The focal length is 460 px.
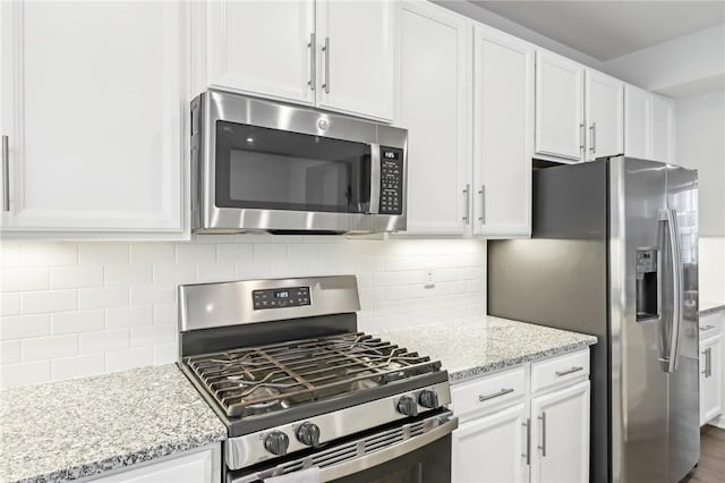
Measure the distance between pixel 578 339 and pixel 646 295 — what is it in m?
0.48

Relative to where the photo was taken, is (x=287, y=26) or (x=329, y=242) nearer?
(x=287, y=26)

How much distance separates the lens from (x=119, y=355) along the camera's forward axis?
1.60 metres

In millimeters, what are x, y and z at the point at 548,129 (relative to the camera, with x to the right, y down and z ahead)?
(1017, -609, 2486)

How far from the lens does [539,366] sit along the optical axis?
1968 mm

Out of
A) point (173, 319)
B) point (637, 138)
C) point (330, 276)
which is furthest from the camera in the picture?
point (637, 138)

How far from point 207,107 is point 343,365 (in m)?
0.94

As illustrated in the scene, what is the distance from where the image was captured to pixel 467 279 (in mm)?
2605

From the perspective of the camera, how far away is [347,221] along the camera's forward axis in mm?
1646

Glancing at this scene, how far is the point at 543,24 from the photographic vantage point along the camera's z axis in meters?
2.94

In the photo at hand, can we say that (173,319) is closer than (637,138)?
Yes

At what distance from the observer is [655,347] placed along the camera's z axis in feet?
7.23

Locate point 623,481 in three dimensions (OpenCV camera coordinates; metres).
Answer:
(1.19, 1.09, 2.07)

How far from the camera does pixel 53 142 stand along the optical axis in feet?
4.04

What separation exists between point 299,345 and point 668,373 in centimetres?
184

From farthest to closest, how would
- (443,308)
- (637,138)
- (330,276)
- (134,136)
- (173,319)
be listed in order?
(637,138)
(443,308)
(330,276)
(173,319)
(134,136)

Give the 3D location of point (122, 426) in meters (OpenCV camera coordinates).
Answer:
(-0.61, 0.47, 1.16)

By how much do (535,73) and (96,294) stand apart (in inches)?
90.4

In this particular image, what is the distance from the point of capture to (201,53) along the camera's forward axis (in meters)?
1.44

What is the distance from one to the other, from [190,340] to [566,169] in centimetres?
193

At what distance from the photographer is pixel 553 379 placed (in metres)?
2.00

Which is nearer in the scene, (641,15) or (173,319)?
(173,319)

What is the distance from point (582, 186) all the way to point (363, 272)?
1157 millimetres
